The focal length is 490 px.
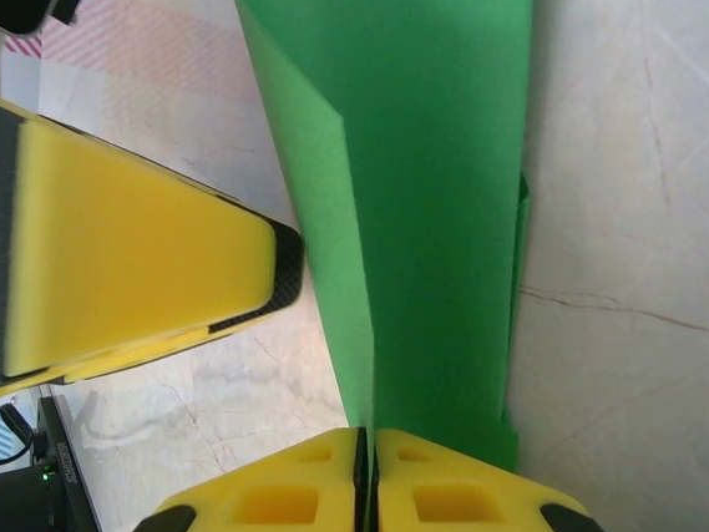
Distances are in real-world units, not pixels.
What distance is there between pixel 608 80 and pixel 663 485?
62 millimetres

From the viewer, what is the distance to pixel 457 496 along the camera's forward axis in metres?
0.070

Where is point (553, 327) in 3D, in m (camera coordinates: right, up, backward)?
(0.034, -0.010, -0.083)

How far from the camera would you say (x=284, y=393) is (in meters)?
0.148

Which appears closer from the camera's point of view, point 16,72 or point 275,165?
point 275,165

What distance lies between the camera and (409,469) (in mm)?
72

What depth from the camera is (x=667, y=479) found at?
0.230ft

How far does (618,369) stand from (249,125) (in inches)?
5.17

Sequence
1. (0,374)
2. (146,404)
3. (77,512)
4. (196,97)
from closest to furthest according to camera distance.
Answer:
1. (0,374)
2. (196,97)
3. (146,404)
4. (77,512)

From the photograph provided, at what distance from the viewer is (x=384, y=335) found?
10.6 centimetres

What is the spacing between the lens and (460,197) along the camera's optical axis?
94mm

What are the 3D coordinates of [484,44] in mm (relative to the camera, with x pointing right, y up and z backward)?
(24, 41, -89)

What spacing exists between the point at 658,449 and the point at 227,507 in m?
0.062

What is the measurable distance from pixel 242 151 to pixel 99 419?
24.0 centimetres

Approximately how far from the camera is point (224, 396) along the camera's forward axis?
178mm

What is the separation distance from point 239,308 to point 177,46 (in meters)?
0.171

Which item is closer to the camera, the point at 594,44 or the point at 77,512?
the point at 594,44

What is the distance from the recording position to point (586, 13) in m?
0.079

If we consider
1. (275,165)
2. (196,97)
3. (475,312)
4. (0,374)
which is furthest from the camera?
(196,97)

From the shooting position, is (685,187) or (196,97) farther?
(196,97)

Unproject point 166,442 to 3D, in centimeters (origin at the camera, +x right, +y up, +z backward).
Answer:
(-8.6, -8.1, -22.3)

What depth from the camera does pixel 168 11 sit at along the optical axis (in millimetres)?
217
